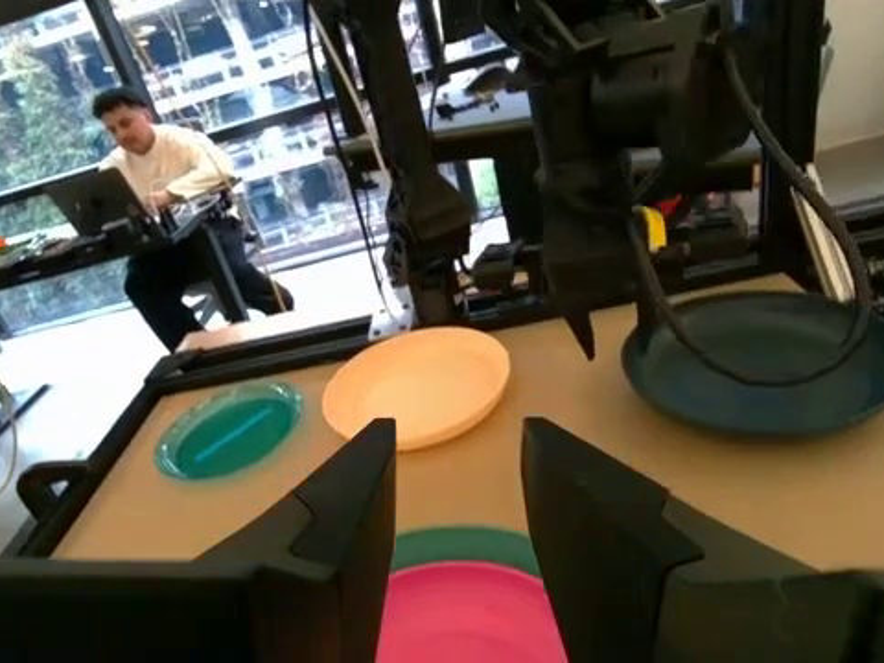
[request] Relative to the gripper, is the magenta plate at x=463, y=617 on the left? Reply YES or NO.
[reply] NO.
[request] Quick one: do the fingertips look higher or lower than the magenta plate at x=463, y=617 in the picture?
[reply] Higher.
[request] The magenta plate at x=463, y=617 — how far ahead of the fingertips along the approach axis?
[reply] 17.9 centimeters.
